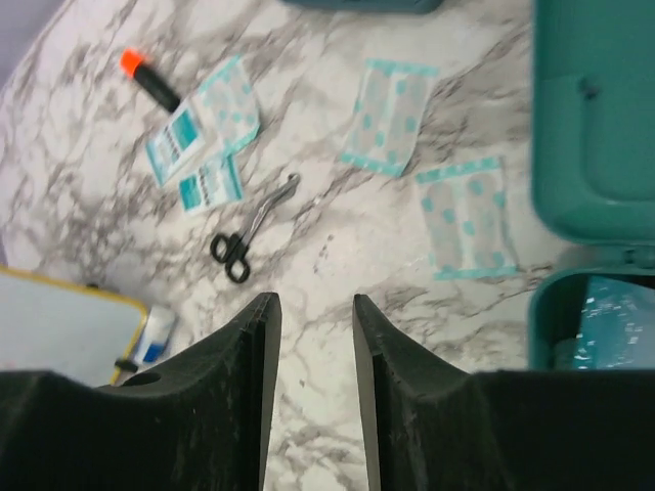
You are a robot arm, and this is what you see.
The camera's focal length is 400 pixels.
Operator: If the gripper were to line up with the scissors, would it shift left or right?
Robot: left
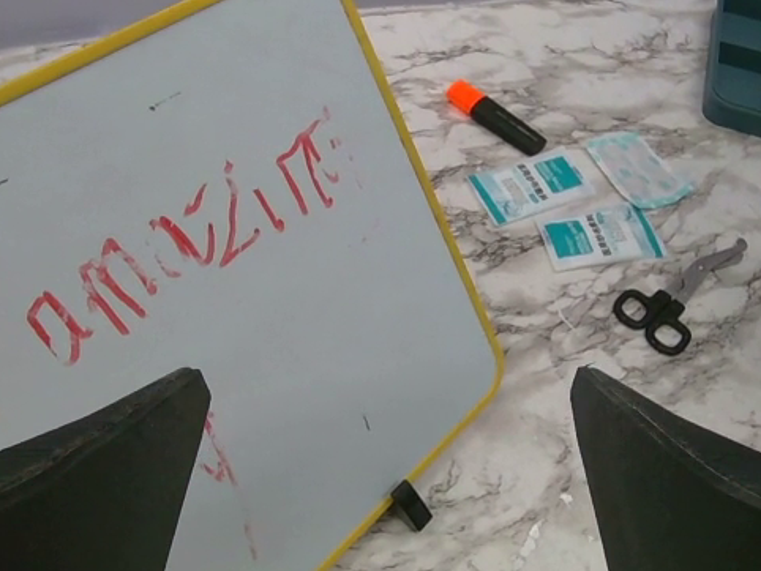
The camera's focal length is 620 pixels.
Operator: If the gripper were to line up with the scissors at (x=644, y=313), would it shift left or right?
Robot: right
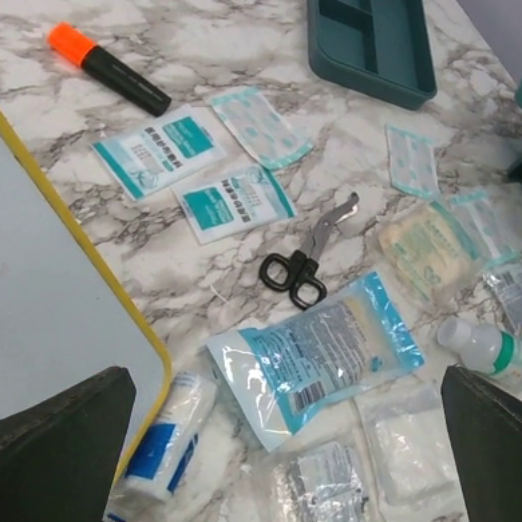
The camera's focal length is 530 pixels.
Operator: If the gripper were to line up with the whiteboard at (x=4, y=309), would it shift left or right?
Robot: left
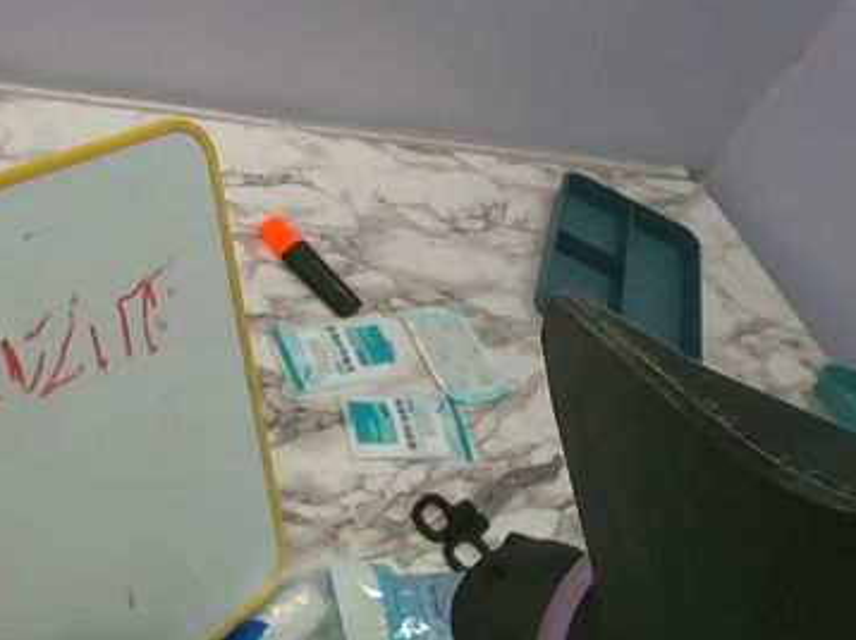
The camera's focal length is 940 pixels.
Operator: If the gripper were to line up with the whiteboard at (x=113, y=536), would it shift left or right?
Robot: left
